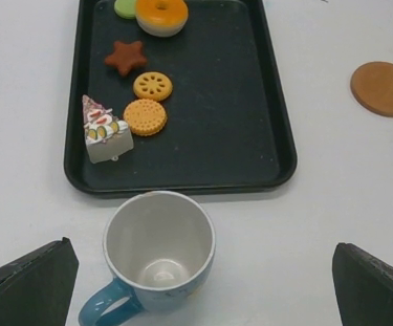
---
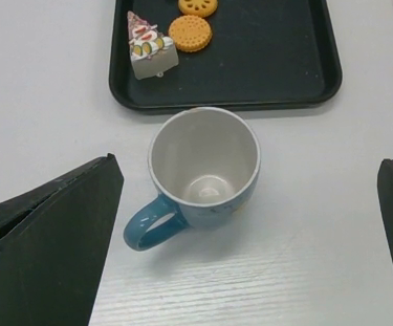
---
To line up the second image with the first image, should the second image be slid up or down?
down
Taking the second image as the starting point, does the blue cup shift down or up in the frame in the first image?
down
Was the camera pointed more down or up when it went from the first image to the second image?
down
